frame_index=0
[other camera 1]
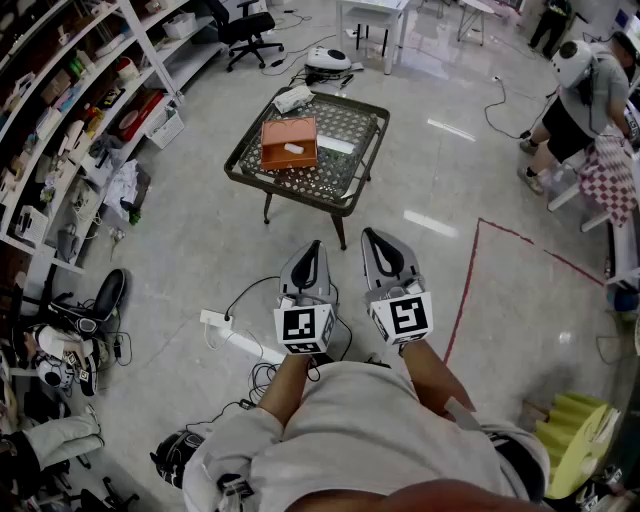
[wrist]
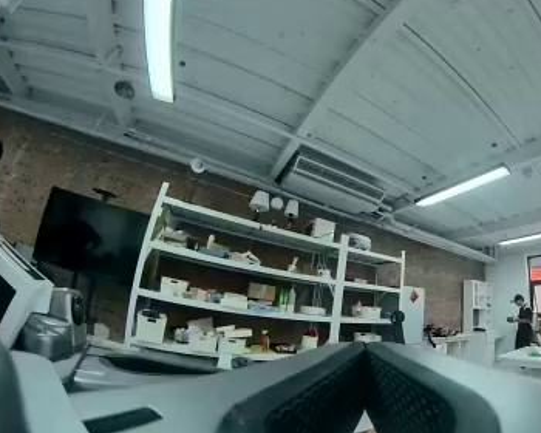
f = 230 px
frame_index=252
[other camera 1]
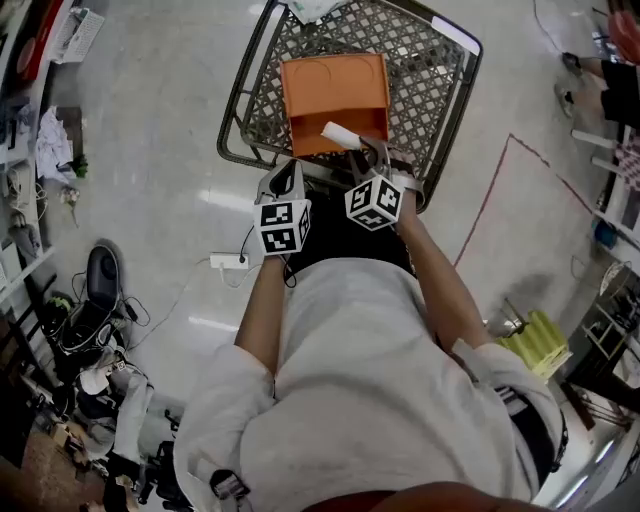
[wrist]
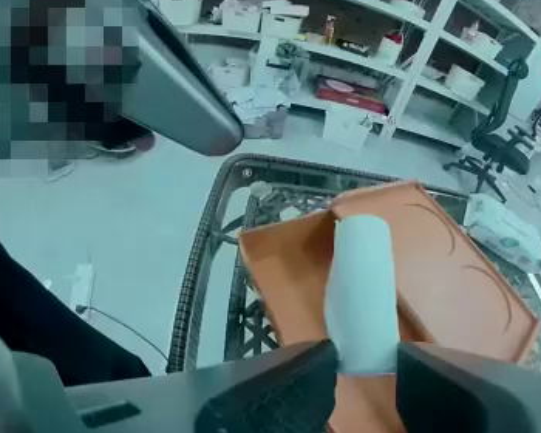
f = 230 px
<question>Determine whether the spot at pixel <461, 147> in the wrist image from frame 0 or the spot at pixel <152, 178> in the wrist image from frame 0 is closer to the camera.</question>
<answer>The spot at pixel <461, 147> in the wrist image from frame 0.</answer>
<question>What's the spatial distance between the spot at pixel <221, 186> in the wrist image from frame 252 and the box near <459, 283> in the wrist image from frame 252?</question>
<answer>Approx. 0.33 m.</answer>
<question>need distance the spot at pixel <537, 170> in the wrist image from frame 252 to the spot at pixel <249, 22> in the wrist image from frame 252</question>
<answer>Approx. 3.87 m.</answer>
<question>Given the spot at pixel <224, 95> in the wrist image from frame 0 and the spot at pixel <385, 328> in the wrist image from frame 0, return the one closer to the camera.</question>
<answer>The spot at pixel <224, 95> in the wrist image from frame 0.</answer>
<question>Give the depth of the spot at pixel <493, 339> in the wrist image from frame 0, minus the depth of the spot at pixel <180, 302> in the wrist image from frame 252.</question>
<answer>2.62 m.</answer>
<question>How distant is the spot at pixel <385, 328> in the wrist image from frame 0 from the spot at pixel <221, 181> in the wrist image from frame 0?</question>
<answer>Approx. 3.05 m.</answer>
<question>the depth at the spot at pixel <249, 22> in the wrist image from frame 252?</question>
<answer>Approx. 1.40 m.</answer>
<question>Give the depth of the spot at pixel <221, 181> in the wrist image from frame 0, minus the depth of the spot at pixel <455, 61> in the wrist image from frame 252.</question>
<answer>1.58 m.</answer>
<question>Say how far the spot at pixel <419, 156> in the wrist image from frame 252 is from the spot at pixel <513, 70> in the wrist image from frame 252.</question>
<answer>Approx. 1.13 m.</answer>
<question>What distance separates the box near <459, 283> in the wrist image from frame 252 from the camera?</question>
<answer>Approx. 0.17 m.</answer>
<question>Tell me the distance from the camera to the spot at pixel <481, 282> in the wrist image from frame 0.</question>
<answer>Approx. 3.62 m.</answer>
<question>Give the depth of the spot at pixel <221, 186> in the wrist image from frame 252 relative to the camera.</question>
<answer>Approx. 0.35 m.</answer>
